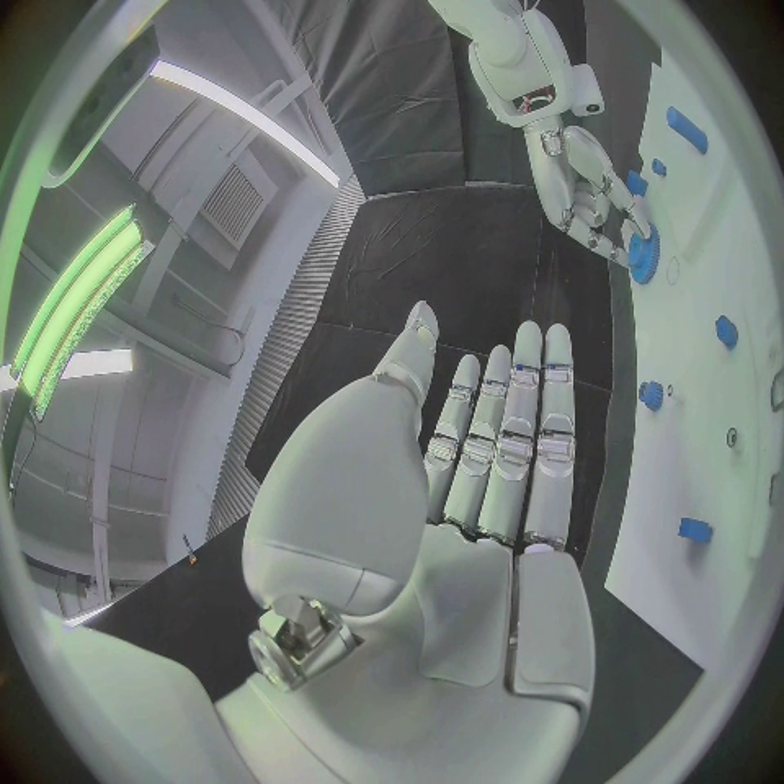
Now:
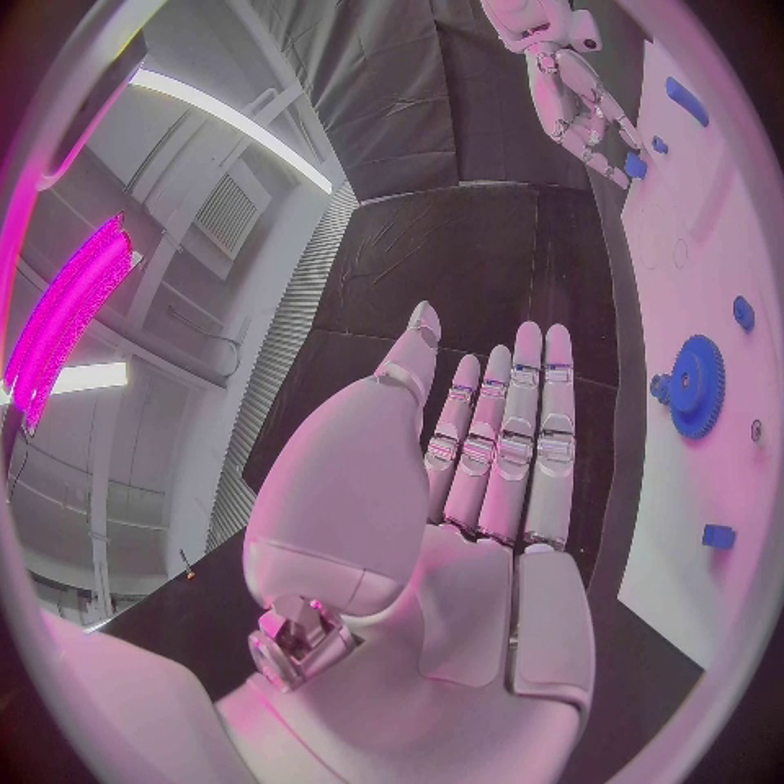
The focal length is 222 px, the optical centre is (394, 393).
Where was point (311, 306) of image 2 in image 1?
[316, 298]
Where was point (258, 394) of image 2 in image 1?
[262, 384]
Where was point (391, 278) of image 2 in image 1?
[396, 274]
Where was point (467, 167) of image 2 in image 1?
[475, 167]
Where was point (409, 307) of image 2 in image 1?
[408, 306]
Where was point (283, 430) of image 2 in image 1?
[287, 420]
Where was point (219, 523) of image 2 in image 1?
[221, 510]
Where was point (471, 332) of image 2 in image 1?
[471, 331]
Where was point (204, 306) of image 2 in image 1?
[209, 295]
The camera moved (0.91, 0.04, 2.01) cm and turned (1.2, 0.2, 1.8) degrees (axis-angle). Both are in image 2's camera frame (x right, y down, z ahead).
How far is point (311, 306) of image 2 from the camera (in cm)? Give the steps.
Match in image 1: (316, 298)
Lens distortion: too large to triangulate
Estimated depth: about 128.7 cm
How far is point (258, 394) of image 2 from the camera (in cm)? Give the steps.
Match in image 1: (262, 384)
Lens distortion: too large to triangulate
Estimated depth: about 128.7 cm
